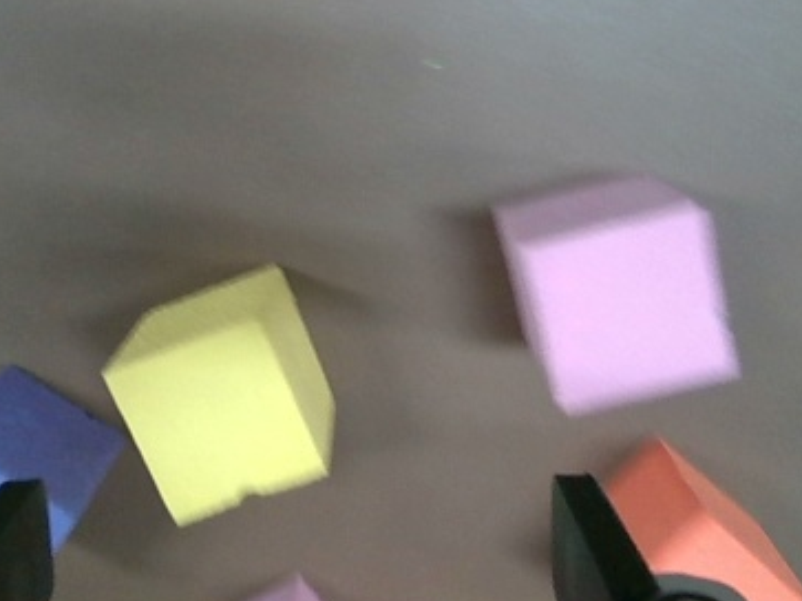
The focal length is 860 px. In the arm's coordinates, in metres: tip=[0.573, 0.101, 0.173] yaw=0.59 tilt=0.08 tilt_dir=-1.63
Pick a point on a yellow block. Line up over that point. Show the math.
Yellow block: pixel (222, 394)
Spot straight below the gripper: (349, 245)
Error right in the picture ≈ -0.040 m
Error up in the picture ≈ -0.037 m
Picture right, in the arm's axes = (cos(yaw), sin(yaw)) = (cos(0.59), sin(0.59)) = (0.831, 0.556)
Picture up, in the arm's axes = (-sin(yaw), cos(yaw)) = (-0.556, 0.831)
Move = error right · picture right + error up · picture up = -0.040 · (0.831, 0.556) + (-0.037) · (-0.556, 0.831) = (-0.013, -0.053) m
New position = tip + move = (0.573, 0.101) + (-0.013, -0.053) = (0.560, 0.048) m
Length of the move = √((-0.013)² + (-0.053)²) = 0.055 m
Lined up to begin with (within 0.02 m)? 0.055 ≥ 0.02, so no
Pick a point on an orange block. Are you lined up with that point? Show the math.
Orange block: pixel (708, 538)
Spot straight below the gripper: (349, 245)
Error right in the picture ≈ 0.128 m
Error up in the picture ≈ -0.093 m
Picture right, in the arm's axes = (cos(yaw), sin(yaw)) = (cos(0.59), sin(0.59)) = (0.831, 0.556)
Picture up, in the arm's axes = (-sin(yaw), cos(yaw)) = (-0.556, 0.831)
Move = error right · picture right + error up · picture up = 0.128 · (0.831, 0.556) + (-0.093) · (-0.556, 0.831) = (0.158, -0.006) m
New position = tip + move = (0.573, 0.101) + (0.158, -0.006) = (0.731, 0.095) m
Length of the move = √(0.158² + (-0.006)²) = 0.158 m
Lined up (within 0.02 m)? 0.158 ≥ 0.02, so no
